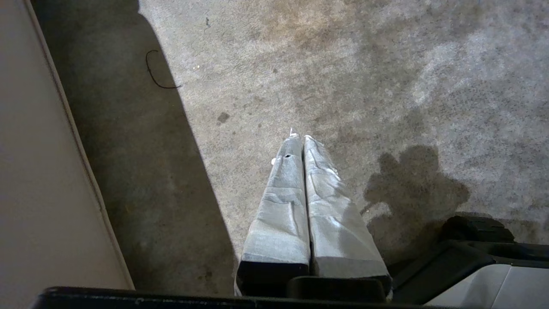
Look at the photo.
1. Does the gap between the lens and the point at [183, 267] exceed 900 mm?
no
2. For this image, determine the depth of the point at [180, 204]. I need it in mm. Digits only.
578
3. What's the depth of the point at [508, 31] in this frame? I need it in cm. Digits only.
52.8
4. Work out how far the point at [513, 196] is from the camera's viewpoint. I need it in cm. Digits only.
54.3
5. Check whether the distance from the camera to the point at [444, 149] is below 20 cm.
no
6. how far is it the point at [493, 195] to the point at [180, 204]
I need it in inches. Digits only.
24.9
